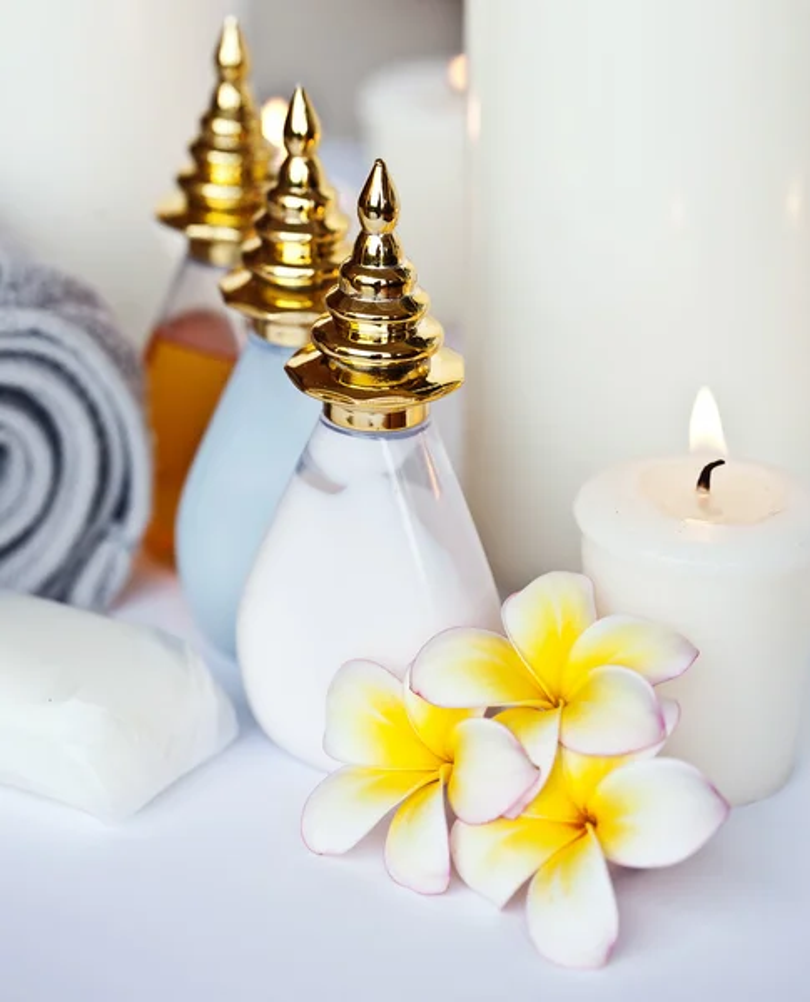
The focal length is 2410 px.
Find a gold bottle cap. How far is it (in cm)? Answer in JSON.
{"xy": [378, 331], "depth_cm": 57.2}
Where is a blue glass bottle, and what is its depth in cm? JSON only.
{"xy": [263, 384], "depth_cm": 64.3}
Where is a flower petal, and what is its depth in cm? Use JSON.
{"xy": [573, 905], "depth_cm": 54.5}
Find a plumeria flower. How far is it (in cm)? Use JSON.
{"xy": [558, 672], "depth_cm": 57.5}
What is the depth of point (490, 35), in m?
0.642
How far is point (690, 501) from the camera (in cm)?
59.5
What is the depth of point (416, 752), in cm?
58.0
